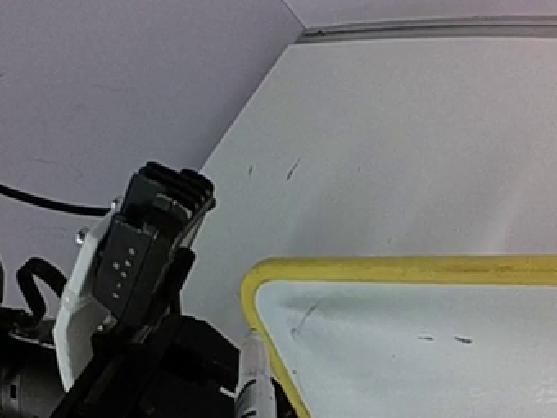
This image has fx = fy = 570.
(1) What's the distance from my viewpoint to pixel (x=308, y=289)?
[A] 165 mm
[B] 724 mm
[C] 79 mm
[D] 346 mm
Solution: [A] 165 mm
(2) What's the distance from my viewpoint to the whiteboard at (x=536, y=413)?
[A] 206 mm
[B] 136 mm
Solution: [B] 136 mm
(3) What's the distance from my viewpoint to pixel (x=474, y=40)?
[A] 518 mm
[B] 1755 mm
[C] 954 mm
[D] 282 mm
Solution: [A] 518 mm
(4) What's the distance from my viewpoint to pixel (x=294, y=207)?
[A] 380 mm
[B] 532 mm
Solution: [B] 532 mm
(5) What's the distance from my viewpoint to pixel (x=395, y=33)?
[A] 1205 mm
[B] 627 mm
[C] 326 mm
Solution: [B] 627 mm
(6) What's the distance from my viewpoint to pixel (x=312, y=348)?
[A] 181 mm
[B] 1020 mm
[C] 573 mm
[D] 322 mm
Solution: [A] 181 mm
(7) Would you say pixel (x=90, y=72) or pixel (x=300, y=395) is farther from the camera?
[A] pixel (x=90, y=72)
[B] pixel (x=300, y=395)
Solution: [A] pixel (x=90, y=72)
